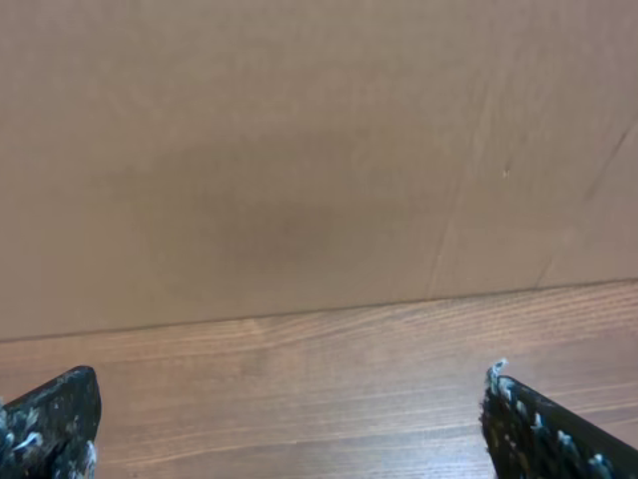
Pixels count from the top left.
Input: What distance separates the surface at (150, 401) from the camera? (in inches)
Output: I'd estimate 21.0 inches.
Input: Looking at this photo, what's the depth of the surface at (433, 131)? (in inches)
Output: It's roughly 14.8 inches from the lens.
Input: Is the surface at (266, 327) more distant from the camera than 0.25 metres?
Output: yes
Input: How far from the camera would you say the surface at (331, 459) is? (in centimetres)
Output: It's roughly 48.2 centimetres from the lens.
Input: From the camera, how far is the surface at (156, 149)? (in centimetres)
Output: Maybe 36.6 centimetres.
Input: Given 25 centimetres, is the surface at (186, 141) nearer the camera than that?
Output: no
